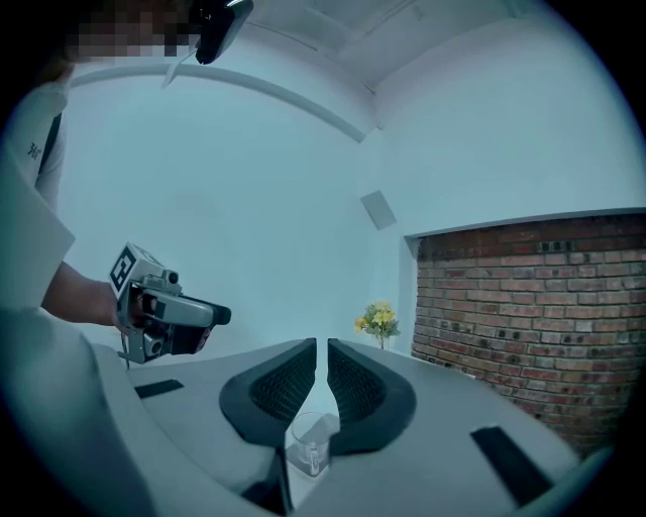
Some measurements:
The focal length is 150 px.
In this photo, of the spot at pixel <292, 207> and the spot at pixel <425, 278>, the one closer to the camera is the spot at pixel <292, 207>.
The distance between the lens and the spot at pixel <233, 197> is 487 millimeters.
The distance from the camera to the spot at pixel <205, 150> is 417 millimeters.
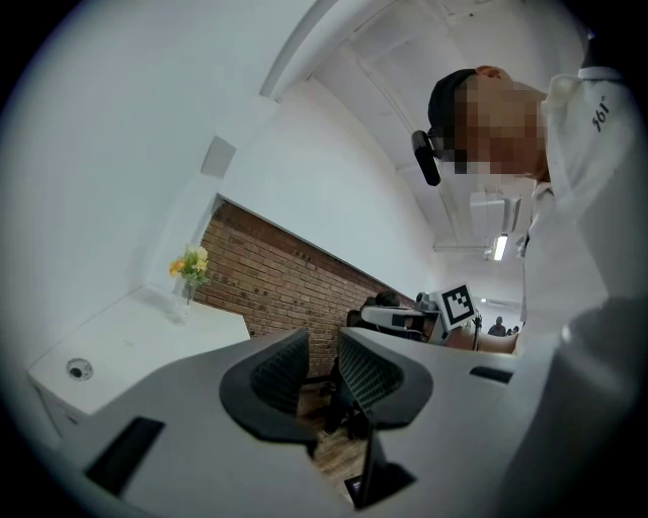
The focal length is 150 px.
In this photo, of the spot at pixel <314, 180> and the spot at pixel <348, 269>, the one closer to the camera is the spot at pixel <314, 180>.
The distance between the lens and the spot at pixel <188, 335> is 424 millimeters.
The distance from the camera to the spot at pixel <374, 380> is 68 millimeters.
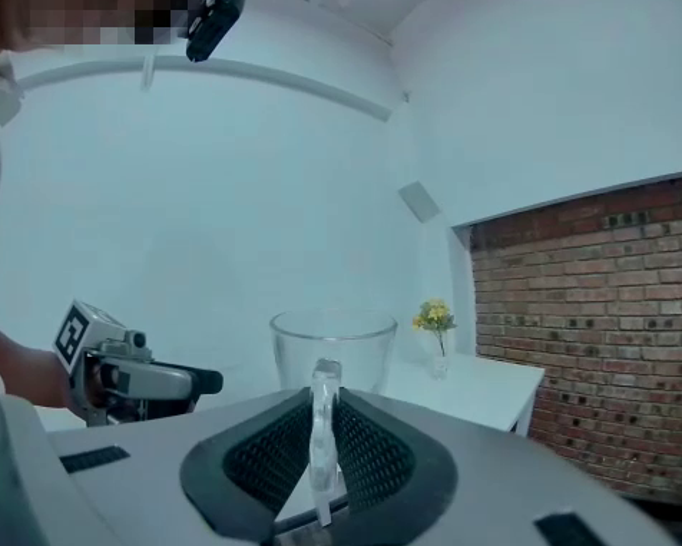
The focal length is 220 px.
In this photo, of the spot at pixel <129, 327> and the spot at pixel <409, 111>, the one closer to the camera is the spot at pixel <129, 327>.
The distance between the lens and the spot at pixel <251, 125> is 716 millimeters.
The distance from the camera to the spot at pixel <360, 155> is 979 millimeters.
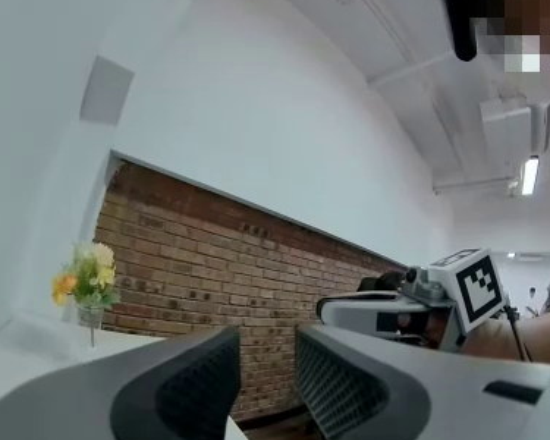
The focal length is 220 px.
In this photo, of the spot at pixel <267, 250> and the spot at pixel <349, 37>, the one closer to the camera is the spot at pixel <267, 250>.
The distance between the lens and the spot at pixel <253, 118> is 1080 millimeters.
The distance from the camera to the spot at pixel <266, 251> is 1273 millimeters.
